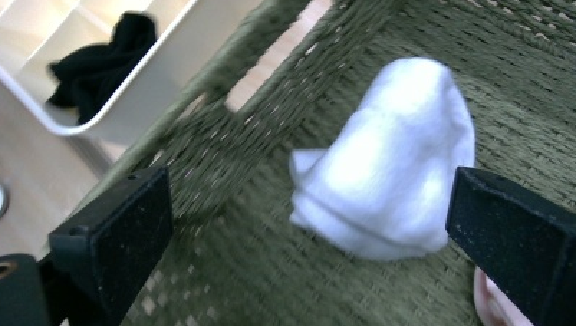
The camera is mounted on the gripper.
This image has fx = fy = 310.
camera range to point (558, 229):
2.4 inches
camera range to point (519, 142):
7.8 inches
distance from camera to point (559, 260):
2.4 inches
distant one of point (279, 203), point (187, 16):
point (279, 203)
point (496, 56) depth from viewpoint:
8.3 inches
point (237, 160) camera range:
7.5 inches
